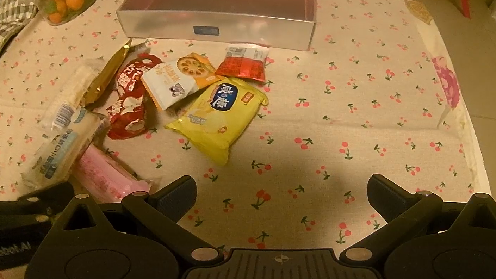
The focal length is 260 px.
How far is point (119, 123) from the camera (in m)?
0.201
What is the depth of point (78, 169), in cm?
18.1
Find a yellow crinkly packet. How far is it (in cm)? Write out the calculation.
Pixel: (216, 115)
Edge pixels: (197, 98), (244, 131)
Size in pixels = √((244 - 197)² + (131 - 98)²) = 57 px
Real size ≈ 5.2 cm
Distance = focal length × real size / size in pixels = 260 × 5.2 / 57 = 23.7 cm
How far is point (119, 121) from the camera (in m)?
0.200
